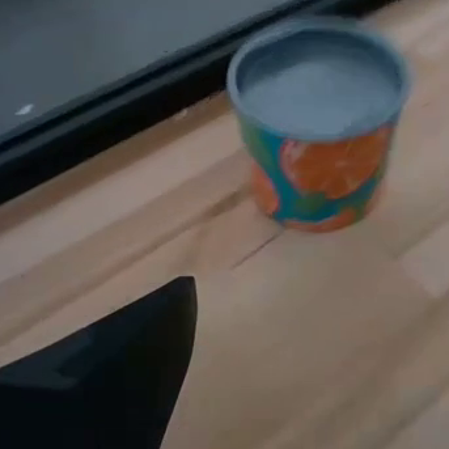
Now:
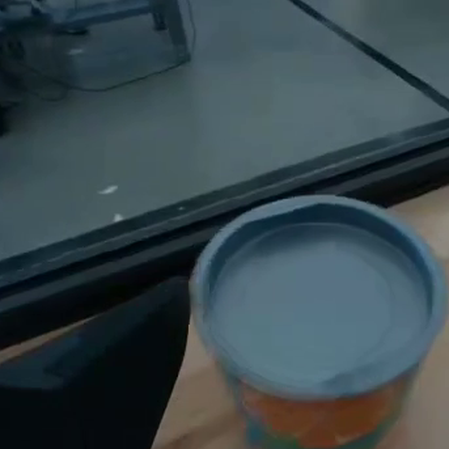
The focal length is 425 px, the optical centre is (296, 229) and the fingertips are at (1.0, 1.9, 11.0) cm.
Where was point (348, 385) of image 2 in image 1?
[359, 128]
